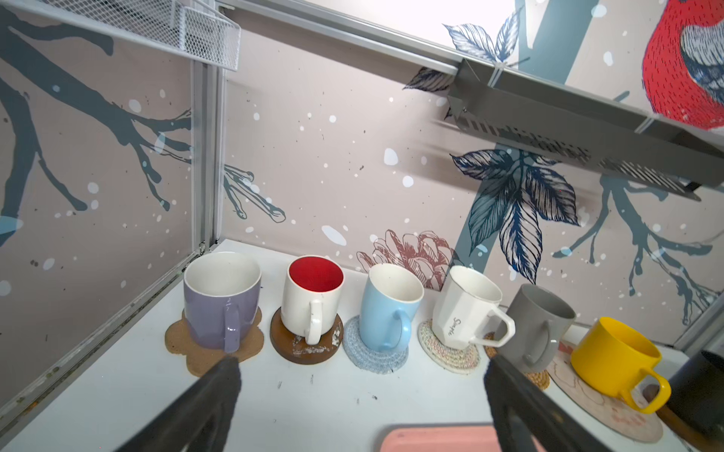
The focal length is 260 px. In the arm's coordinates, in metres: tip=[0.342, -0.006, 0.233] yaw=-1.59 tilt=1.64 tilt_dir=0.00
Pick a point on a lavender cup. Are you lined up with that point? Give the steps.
Lavender cup: at (221, 309)
Going straight down, the gripper lands: below the image
Gap right in the image ≈ -0.121 m
Gap up in the image ≈ 0.164 m
Image right, in the arm's axes = (cos(yaw), sin(yaw)) = (cos(-1.59), sin(-1.59)) = (-0.019, -1.000)
Image up, in the arm's axes = (-sin(yaw), cos(yaw)) = (1.000, -0.019)
Move = gap right × image right + gap up × image up = -0.121 × (-0.019, -1.000) + 0.164 × (1.000, -0.019) = (0.166, 0.118) m
Target = tip + move = (0.342, -0.006) + (0.166, 0.118) = (0.508, 0.112) m
Distance to move = √(0.166² + 0.118²) = 0.204 m
Lined up (within 0.02 m)? 0.204 ≥ 0.02, so no
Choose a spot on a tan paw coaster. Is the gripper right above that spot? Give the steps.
Tan paw coaster: at (204, 360)
Going straight down, the gripper lands: below the image
Gap right in the image ≈ -0.137 m
Gap up in the image ≈ 0.158 m
Image right, in the arm's axes = (cos(yaw), sin(yaw)) = (cos(-1.59), sin(-1.59)) = (-0.019, -1.000)
Image up, in the arm's axes = (-sin(yaw), cos(yaw)) = (1.000, -0.019)
Move = gap right × image right + gap up × image up = -0.137 × (-0.019, -1.000) + 0.158 × (1.000, -0.019) = (0.161, 0.134) m
Target = tip + move = (0.342, -0.006) + (0.161, 0.134) = (0.503, 0.128) m
Distance to move = √(0.161² + 0.134²) = 0.209 m
Lined up (within 0.02 m)? 0.209 ≥ 0.02, so no
